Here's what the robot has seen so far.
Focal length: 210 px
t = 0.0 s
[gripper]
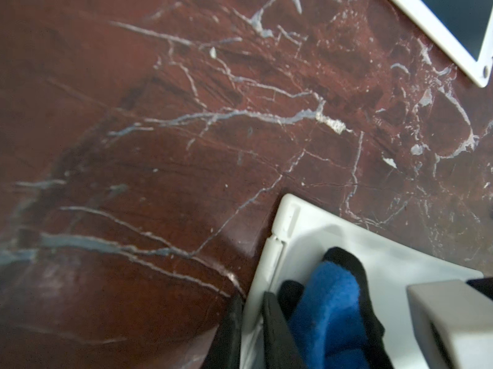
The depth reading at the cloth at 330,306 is 8.7 cm.
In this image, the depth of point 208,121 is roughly 8.2 cm.
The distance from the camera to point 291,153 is 9.8 cm.
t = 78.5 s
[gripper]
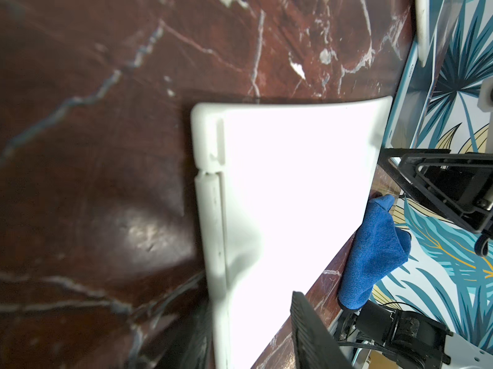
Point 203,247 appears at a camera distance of 8.5 cm.
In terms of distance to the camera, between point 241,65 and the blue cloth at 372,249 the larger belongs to the blue cloth at 372,249.
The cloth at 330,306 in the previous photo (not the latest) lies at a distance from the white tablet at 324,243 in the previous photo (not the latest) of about 3.0 cm.
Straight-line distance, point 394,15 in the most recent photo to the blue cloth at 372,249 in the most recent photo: 25.7 cm.
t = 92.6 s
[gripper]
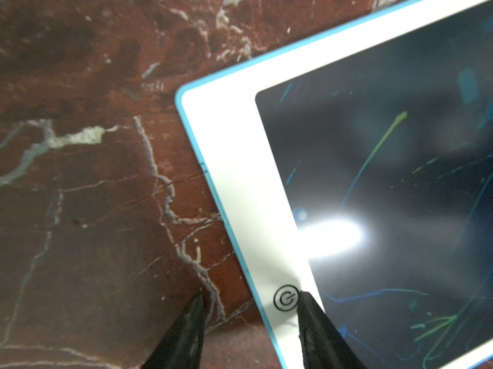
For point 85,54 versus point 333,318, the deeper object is point 333,318.
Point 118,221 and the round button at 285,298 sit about 8.2 cm from each other.
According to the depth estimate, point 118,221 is 8.9 cm from the camera.
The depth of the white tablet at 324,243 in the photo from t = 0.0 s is 11.0 cm.
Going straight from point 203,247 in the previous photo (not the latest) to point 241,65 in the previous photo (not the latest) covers 6.7 cm.
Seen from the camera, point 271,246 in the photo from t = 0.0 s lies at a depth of 9.7 cm.
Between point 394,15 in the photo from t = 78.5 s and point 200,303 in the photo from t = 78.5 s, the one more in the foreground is point 200,303 in the photo from t = 78.5 s.
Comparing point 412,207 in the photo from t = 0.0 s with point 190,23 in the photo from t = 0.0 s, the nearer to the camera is point 190,23 in the photo from t = 0.0 s.
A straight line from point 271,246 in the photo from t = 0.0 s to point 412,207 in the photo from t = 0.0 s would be 11.6 cm long.
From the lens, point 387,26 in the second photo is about 16.9 cm away.
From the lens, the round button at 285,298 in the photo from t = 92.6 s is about 10.0 cm away.
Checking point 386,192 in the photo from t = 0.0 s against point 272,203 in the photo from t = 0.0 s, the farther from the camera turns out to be point 386,192 in the photo from t = 0.0 s.
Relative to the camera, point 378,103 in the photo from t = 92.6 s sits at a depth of 9.0 cm.
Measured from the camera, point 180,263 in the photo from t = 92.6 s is 9.4 cm away.
